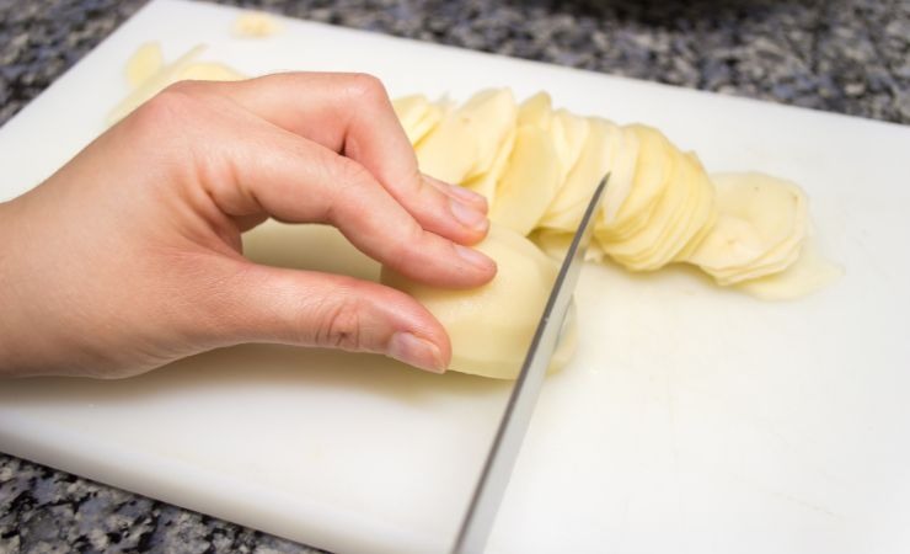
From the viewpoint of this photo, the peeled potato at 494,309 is 36.4 cm away.
